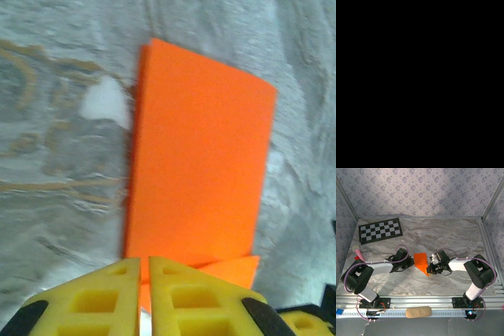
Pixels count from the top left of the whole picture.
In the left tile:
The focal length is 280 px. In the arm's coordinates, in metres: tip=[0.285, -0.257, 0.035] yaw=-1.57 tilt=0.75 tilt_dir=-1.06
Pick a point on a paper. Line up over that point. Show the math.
Paper: at (199, 161)
Going straight down, the gripper lands at: (107, 250)
Offset right in the picture ~ 0.049 m
Offset up in the picture ~ 0.033 m
Picture right, in the arm's axes = (cos(yaw), sin(yaw)) = (cos(-1.57), sin(-1.57)) = (0.001, -1.000)
Picture up, in the arm's axes = (-sin(yaw), cos(yaw)) = (1.000, 0.001)
Move = offset right * picture right + offset up * picture up = 0.049 * (0.001, -1.000) + 0.033 * (1.000, 0.001) = (0.033, -0.049) m
Target = tip + move = (0.285, -0.257) + (0.033, -0.049) = (0.318, -0.306) m
Distance to move = sqrt(0.033**2 + (-0.049)**2) = 0.059 m
Lined up before the move (within 0.02 m)? 0.059 >= 0.02, so no
